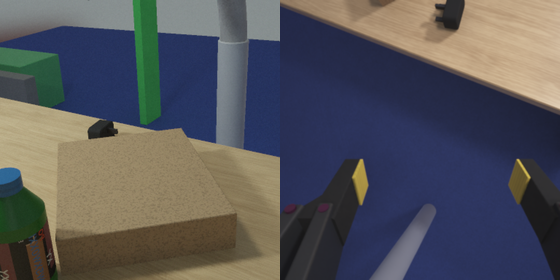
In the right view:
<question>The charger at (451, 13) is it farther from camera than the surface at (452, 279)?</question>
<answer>No</answer>
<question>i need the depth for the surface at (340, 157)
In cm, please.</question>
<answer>138.0 cm</answer>
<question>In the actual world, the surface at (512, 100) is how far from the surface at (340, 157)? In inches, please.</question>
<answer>45.4 in</answer>
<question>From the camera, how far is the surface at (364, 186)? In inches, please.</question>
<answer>5.2 in</answer>
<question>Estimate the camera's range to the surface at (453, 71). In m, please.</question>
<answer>0.357 m</answer>
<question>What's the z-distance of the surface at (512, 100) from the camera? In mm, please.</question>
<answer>1075 mm</answer>
